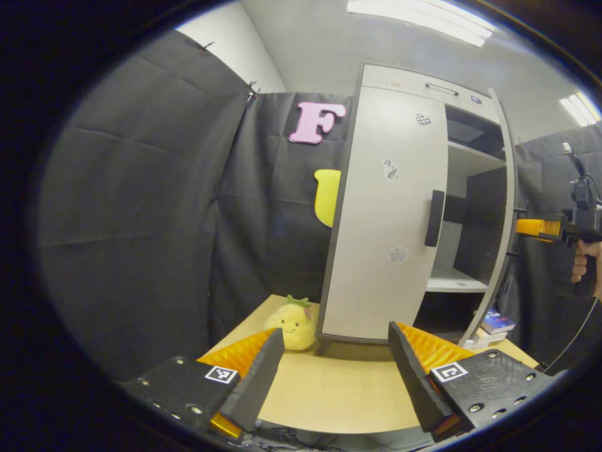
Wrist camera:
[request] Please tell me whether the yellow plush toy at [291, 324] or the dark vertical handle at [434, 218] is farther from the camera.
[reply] The yellow plush toy
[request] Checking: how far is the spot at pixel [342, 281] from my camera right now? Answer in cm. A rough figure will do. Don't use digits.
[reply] Fifty centimetres
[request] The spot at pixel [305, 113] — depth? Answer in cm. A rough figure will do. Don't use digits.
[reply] One hundred centimetres
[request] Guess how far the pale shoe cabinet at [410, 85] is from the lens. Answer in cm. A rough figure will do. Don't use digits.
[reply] Forty centimetres
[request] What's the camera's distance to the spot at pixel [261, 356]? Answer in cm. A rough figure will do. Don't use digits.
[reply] Ten centimetres
